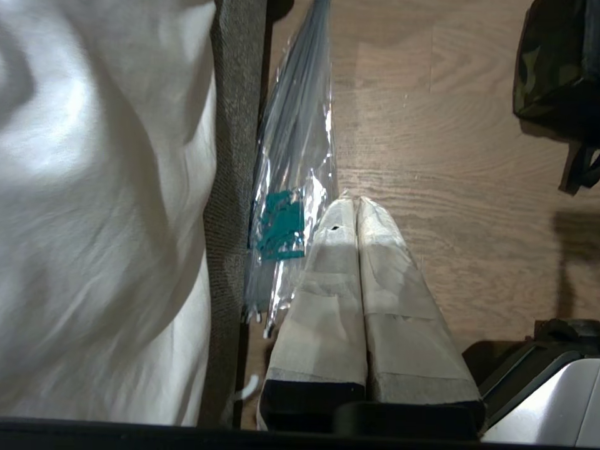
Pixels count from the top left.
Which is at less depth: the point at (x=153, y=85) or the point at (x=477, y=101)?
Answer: The point at (x=153, y=85).
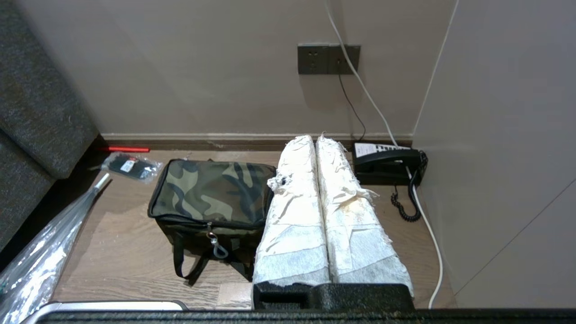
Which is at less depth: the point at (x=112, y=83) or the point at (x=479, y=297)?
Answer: The point at (x=479, y=297).
